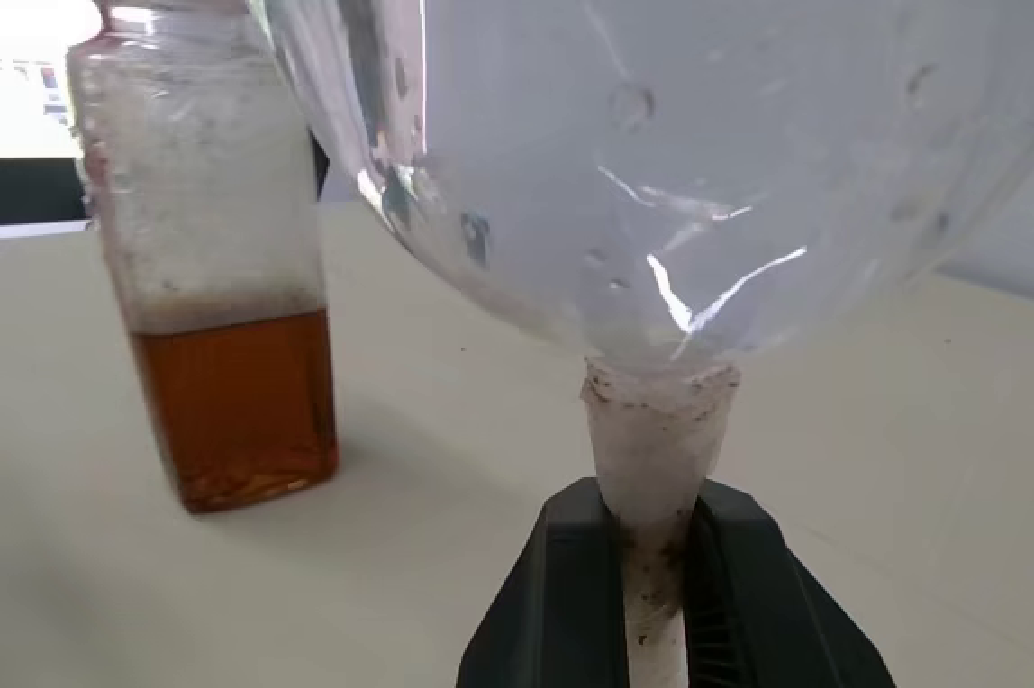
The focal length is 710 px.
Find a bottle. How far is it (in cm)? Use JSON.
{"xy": [190, 126], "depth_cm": 18.9}
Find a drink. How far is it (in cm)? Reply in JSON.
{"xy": [242, 391], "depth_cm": 22.7}
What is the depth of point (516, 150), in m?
0.066
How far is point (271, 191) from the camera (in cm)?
21.2
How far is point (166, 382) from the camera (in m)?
0.215
